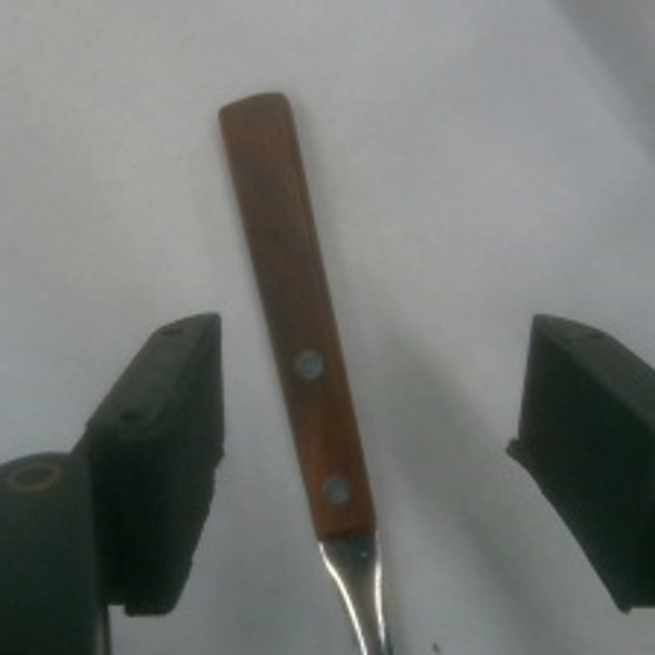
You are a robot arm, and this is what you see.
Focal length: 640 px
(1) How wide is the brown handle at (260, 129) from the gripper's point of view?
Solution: Around 0.6 in
